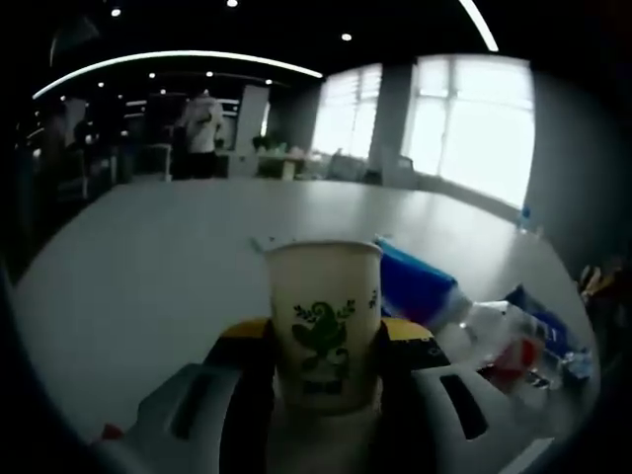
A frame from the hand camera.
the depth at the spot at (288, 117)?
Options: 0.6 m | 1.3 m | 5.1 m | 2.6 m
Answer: 5.1 m
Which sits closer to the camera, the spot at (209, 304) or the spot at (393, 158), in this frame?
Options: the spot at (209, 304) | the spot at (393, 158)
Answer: the spot at (209, 304)
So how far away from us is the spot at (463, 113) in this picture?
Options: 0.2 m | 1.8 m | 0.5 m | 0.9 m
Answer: 1.8 m
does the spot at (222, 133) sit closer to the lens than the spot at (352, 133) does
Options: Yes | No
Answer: No
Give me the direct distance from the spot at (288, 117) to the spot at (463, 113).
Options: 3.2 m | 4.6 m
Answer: 4.6 m
